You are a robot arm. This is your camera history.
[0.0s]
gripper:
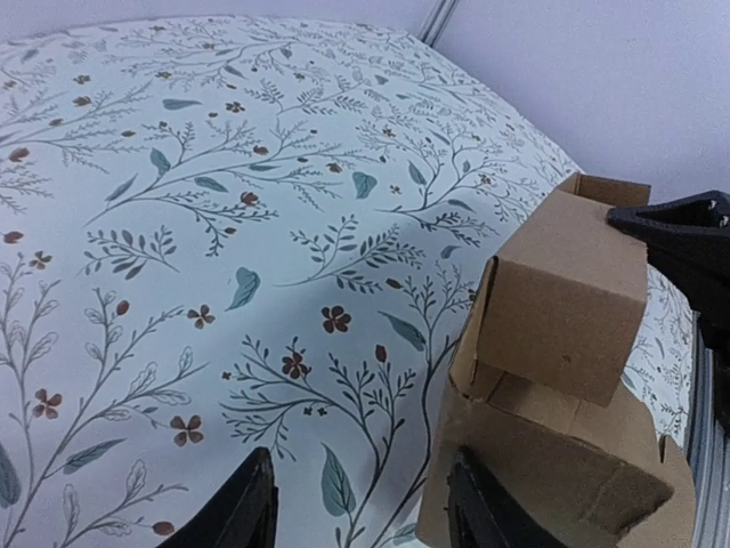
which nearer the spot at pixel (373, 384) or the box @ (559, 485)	The box @ (559, 485).
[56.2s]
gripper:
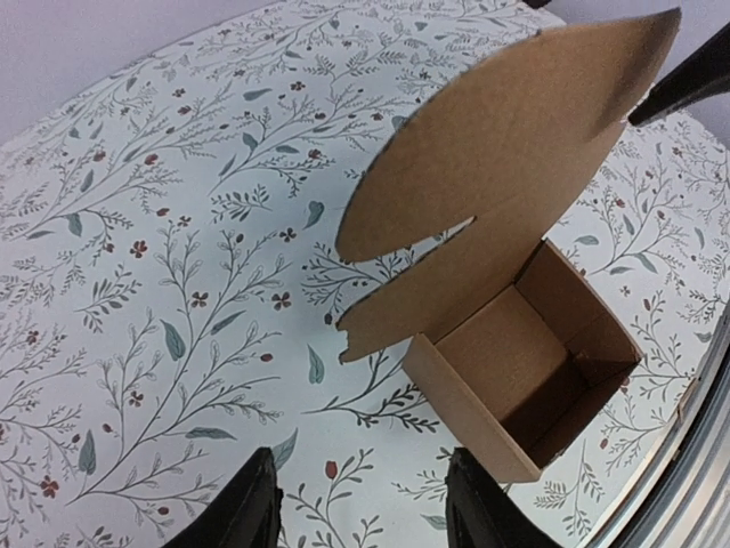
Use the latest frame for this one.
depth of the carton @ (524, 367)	24.6 centimetres.
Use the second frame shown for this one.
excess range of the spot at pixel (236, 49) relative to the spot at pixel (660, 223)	11.6 centimetres.
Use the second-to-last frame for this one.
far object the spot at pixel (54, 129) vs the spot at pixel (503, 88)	The spot at pixel (503, 88).
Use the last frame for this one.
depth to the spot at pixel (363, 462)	21.9 centimetres.
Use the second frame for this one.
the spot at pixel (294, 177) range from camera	32.3 centimetres.
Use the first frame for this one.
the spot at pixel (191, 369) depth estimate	15.5 centimetres.
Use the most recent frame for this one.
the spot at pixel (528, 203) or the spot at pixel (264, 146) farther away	The spot at pixel (264, 146).
